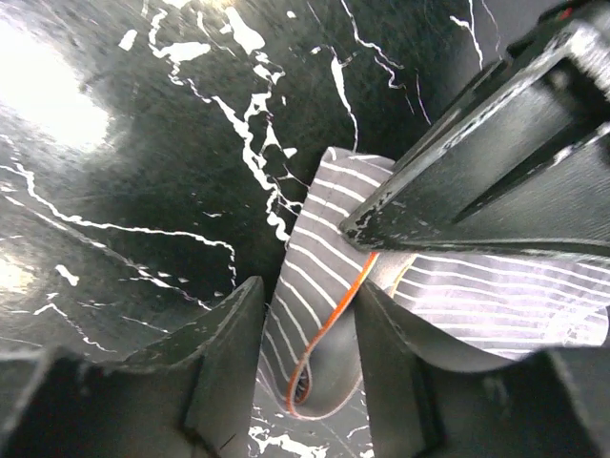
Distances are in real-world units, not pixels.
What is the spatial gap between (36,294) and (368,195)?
0.379ft

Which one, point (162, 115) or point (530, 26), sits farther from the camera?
point (530, 26)

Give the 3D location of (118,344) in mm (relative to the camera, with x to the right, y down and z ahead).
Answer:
(-71, 42, 138)

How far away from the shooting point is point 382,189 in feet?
0.386

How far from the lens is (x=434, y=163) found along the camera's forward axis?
0.108 metres

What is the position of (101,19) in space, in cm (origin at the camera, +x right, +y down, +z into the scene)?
(-6.0, -6.1, 10.6)

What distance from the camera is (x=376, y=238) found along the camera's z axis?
0.405 feet

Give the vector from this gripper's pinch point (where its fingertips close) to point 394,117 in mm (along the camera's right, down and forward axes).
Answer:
(37, -67, 4)

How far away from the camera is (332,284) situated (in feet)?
0.430

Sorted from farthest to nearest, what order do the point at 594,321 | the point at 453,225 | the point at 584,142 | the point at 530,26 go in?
the point at 594,321 → the point at 530,26 → the point at 453,225 → the point at 584,142

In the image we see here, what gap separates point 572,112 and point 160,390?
11.0 centimetres

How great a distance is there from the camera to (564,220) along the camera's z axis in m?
0.105

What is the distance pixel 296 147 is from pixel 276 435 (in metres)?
0.139

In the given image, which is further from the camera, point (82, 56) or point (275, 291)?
point (275, 291)

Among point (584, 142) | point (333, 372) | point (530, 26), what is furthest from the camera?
point (530, 26)

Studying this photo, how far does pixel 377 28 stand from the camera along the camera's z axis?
5.46 inches

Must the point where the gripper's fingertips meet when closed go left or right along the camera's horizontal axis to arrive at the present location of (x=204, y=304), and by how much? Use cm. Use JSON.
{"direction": "left", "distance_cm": 3.9}

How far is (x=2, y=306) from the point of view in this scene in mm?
119

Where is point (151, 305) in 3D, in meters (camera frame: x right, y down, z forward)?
(-0.059, 0.027, 0.138)

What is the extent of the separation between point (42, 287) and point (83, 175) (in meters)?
0.040

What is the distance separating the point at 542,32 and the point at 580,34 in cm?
1.2

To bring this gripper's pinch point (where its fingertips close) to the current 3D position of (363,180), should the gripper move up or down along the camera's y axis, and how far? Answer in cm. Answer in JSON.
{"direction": "up", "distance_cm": 3.8}

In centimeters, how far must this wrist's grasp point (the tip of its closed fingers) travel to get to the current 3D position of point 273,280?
1.4

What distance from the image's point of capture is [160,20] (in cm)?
11.2

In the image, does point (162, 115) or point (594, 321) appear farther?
point (594, 321)

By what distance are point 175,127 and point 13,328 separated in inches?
3.37

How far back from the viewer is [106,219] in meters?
0.123
